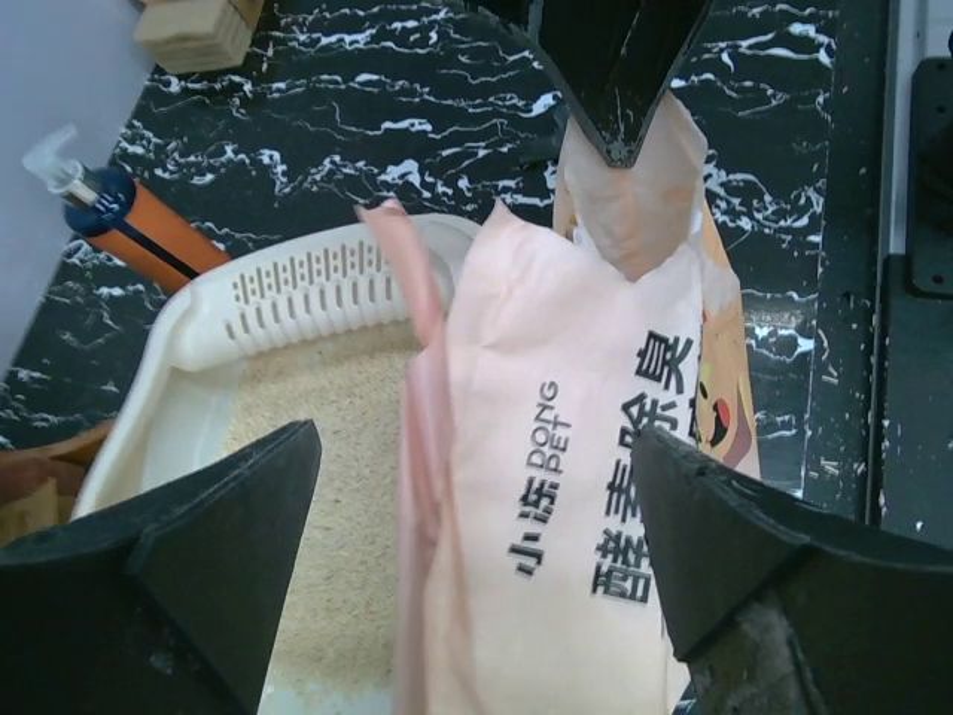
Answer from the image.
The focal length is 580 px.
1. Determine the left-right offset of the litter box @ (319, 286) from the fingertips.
Left by 11.0 centimetres.
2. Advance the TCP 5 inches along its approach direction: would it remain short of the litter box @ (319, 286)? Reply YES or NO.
YES.
